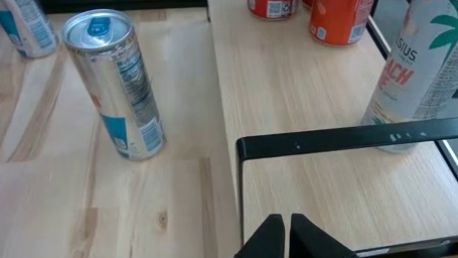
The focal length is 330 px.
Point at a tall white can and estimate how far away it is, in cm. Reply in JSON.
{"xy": [453, 22], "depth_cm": 19.5}
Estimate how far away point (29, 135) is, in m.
0.353
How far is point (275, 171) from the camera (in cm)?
28.4
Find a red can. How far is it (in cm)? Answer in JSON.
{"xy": [340, 11], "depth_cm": 34.7}
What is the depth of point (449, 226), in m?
0.259
